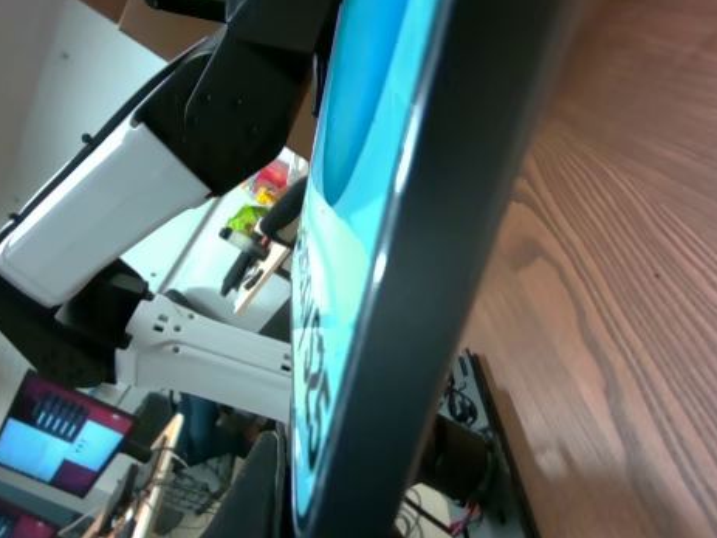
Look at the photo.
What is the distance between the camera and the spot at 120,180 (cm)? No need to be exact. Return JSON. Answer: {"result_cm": 26}
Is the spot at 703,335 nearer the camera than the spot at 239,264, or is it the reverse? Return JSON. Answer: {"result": "spot at 703,335"}
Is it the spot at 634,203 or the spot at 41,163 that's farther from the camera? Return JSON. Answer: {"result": "spot at 41,163"}
